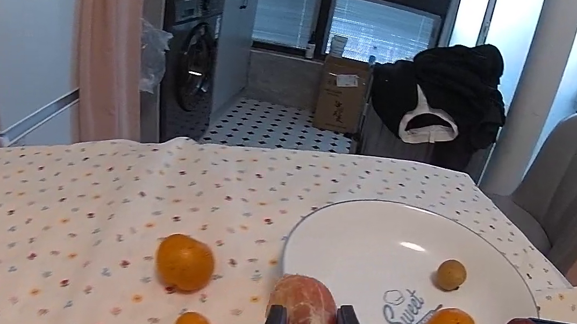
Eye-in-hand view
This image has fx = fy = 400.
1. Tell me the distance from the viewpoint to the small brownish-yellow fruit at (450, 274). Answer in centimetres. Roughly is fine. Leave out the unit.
33
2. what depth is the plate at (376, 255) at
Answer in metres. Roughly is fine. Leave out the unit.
0.35
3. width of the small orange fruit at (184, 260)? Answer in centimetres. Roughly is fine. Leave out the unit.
4
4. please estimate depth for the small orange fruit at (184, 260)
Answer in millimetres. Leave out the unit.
270
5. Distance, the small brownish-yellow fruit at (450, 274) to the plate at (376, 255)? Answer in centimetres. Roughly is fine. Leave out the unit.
7
